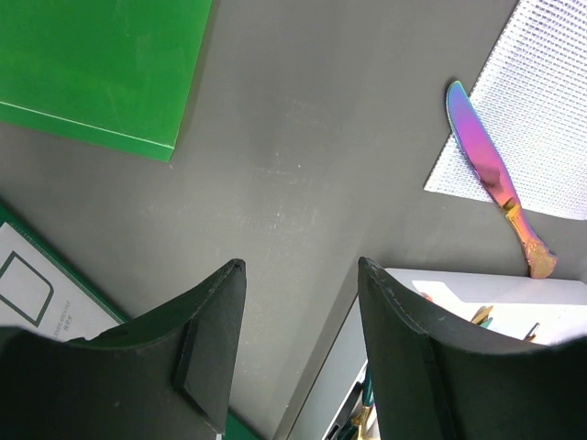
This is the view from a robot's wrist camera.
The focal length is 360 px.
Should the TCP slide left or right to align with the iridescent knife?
right

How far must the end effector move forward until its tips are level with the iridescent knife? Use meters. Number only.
0.093

